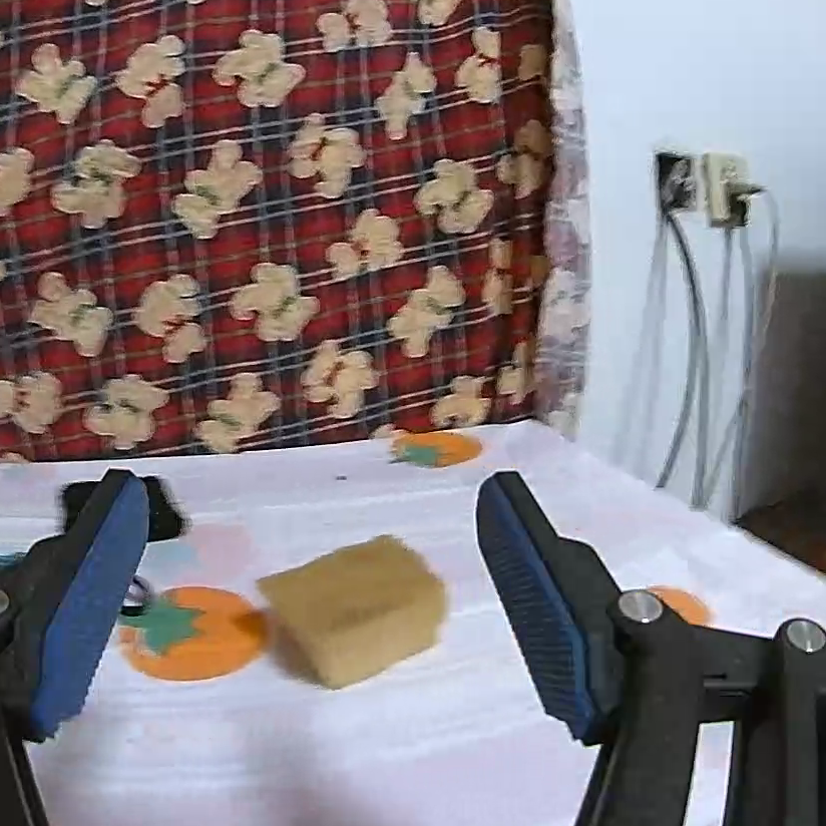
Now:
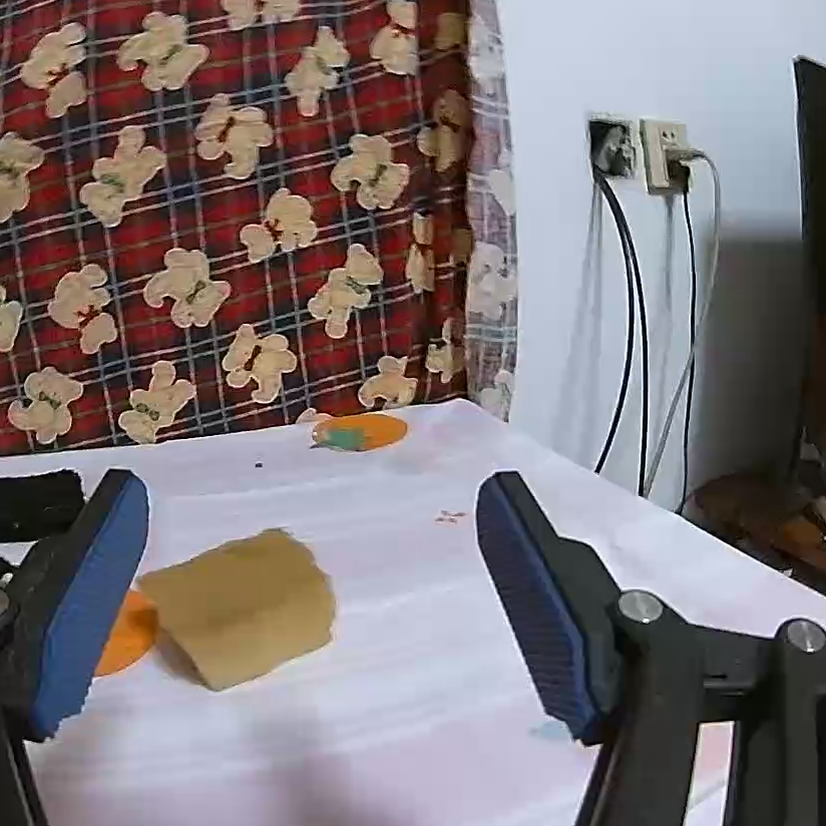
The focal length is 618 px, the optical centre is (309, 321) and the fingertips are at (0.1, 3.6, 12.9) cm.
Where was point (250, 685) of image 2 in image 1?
[360, 685]
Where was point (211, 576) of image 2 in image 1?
[326, 580]
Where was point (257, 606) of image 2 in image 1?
[370, 610]
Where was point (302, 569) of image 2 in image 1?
[415, 574]
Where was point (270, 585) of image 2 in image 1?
[383, 589]
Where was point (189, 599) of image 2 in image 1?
[307, 602]
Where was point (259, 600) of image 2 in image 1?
[373, 604]
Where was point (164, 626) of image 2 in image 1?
[283, 627]
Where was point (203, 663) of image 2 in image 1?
[323, 663]
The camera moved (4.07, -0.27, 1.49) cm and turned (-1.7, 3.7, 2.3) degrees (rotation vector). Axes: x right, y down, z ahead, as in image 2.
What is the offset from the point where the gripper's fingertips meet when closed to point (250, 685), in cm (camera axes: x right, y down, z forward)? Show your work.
Same point in image 1: (360, 685)
Lens distortion: too large to triangulate
Depth by eye ≈ 23.7 cm
Right of the camera ≈ -2.6 cm
Down from the camera ≈ 16.0 cm
From the fingertips = (right, down, depth) - fingertips = (-2.6, 16.0, 23.7) - (0.1, 3.6, 12.9) = (-2.7, 12.4, 10.8) cm
Between the fingers? no
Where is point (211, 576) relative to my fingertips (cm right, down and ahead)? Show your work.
Same point in image 1: (326, 580)
Lens distortion: too large to triangulate
Depth by eye ≈ 26.0 cm
Right of the camera ≈ -4.5 cm
Down from the camera ≈ 11.5 cm
From the fingertips = (right, down, depth) - fingertips = (-4.5, 11.5, 26.0) - (0.1, 3.6, 12.9) = (-4.6, 7.9, 13.1) cm
Between the fingers? no
